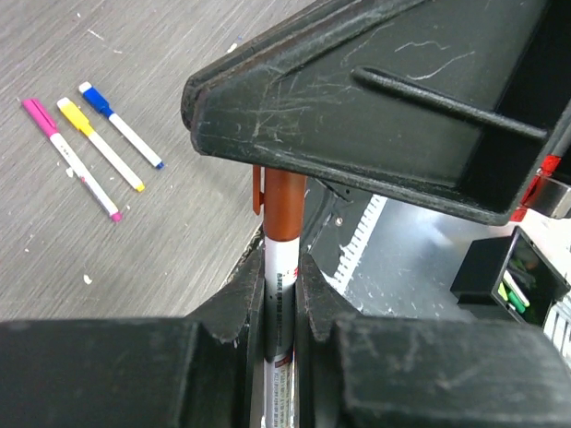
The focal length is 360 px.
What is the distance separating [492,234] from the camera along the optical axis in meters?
0.601

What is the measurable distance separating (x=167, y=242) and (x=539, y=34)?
1.158 feet

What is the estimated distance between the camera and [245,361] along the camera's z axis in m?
0.075

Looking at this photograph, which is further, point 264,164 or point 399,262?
point 399,262

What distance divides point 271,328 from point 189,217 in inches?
11.69

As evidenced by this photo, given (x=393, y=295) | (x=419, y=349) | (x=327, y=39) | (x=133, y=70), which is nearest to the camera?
(x=419, y=349)

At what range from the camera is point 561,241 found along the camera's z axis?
613 millimetres

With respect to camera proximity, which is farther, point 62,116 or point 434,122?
point 62,116

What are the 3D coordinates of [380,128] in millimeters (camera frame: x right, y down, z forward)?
(21, -19, 80)

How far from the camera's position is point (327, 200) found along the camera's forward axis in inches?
18.58

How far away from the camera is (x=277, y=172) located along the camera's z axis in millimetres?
98

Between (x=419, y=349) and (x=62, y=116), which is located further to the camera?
(x=62, y=116)

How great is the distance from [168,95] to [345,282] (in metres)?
0.310

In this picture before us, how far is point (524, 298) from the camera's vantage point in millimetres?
584

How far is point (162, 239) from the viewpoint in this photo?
1.232 ft

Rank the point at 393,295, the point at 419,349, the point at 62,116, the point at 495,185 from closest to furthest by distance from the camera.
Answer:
the point at 419,349
the point at 495,185
the point at 62,116
the point at 393,295

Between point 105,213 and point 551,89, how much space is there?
1.195 ft

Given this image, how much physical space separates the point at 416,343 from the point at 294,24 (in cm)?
7.1

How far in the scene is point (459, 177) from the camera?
0.312 ft

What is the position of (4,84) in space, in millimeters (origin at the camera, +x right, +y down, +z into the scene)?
(-265, -122, 336)

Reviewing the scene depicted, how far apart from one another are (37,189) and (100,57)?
15.4 centimetres

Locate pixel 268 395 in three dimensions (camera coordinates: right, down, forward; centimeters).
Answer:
(-0.6, 6.3, 12.5)

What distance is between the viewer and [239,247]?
41.1cm
